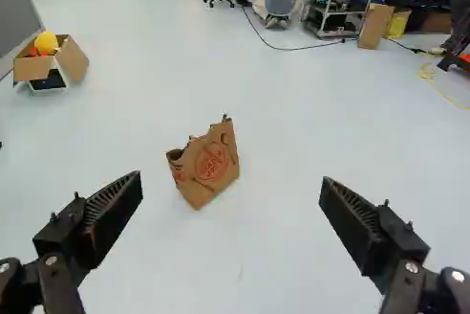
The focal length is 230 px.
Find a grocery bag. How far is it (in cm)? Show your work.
Position in the image: (206, 167)
Edges: (176, 186), (236, 143)
Size in the image = sqrt((236 - 176)^2 + (186 - 143)^2) = 74 px
Actual size: about 34.5 cm
Depth = focal length * actual size / size in the image = 230 * 34.5 / 74 = 107.2 cm
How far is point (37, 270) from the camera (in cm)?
9.9
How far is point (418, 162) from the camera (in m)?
1.308
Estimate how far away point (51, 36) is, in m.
1.590
